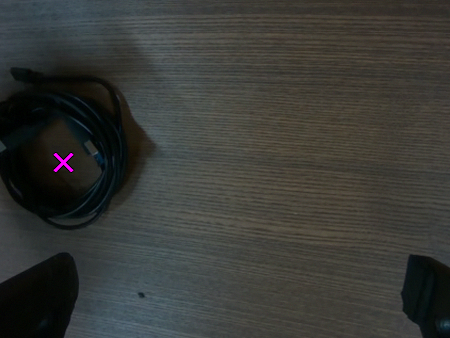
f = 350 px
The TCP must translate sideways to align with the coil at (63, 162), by 14.4 centimetres left.
